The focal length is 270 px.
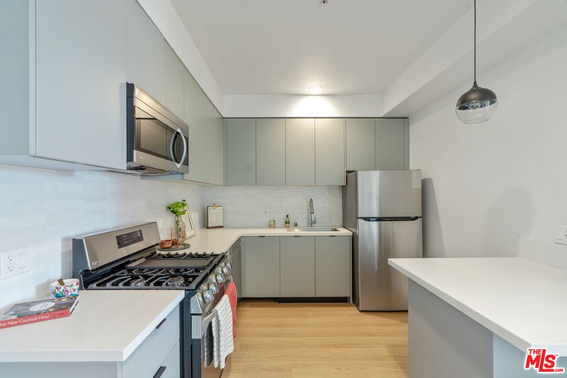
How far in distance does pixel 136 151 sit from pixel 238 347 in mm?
1916

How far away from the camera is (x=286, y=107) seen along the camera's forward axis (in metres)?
3.51

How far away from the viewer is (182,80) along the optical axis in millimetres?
2027

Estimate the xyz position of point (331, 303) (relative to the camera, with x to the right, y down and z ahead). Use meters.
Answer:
(0.58, 1.39, 3.28)

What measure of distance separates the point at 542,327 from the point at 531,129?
146cm

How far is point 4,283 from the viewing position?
103 cm

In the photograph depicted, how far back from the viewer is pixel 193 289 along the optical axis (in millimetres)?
1331

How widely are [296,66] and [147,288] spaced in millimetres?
2331

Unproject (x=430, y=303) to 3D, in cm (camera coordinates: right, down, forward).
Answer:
(80, 62, 147)

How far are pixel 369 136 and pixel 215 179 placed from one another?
2.02m

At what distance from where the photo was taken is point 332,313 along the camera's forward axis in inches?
119

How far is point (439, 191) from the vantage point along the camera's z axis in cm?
285

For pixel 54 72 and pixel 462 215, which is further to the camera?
pixel 462 215

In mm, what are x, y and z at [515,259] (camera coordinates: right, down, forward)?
(1545, 466, 1798)

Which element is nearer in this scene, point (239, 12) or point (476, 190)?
point (239, 12)

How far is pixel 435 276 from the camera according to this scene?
1.42m

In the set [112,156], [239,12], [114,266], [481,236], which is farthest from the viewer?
[481,236]

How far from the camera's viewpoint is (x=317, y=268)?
10.7ft

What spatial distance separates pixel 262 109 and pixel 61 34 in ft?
8.95

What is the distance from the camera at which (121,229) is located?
1.67 m

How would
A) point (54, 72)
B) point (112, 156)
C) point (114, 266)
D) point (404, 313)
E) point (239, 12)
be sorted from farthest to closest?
point (404, 313)
point (239, 12)
point (114, 266)
point (112, 156)
point (54, 72)

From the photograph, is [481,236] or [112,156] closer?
[112,156]

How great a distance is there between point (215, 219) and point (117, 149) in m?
2.53
